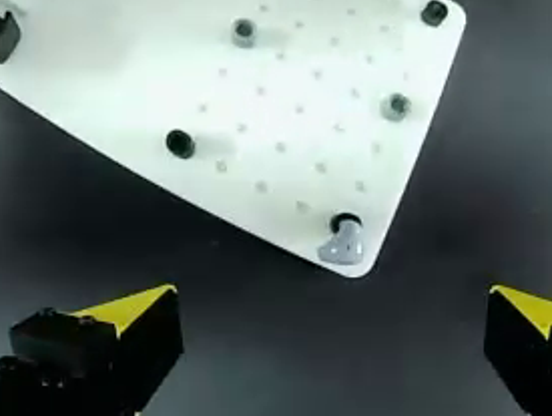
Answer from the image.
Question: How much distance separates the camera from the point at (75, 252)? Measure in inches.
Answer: Approximately 7.3 in.

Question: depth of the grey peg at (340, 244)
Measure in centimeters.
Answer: Depth: 15.7 cm.

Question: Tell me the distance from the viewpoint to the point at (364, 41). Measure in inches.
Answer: 7.8 in, roughly.

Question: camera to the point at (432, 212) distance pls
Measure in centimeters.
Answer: Around 19.8 cm.

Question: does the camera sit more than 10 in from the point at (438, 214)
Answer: no

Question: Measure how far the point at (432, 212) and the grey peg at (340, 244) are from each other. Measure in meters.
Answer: About 0.067 m apart.

